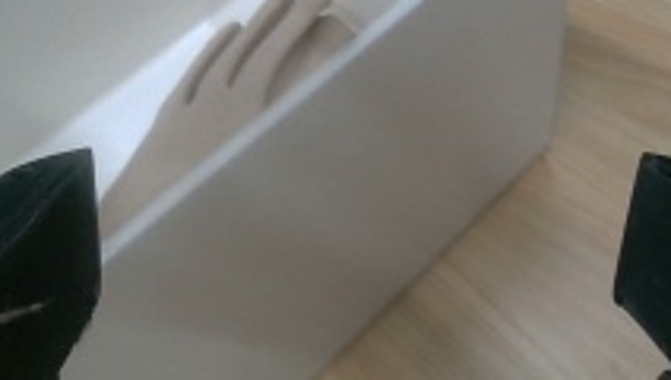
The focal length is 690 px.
The camera's distance to the spot at (x=144, y=20) is greater than its distance to the spot at (x=242, y=194) by 7.9 inches.
Depth comparison of the spot at (x=210, y=74) and the spot at (x=416, y=213): the farther is the spot at (x=210, y=74).
The spot at (x=314, y=264) appears at a camera distance of 8.8 inches.
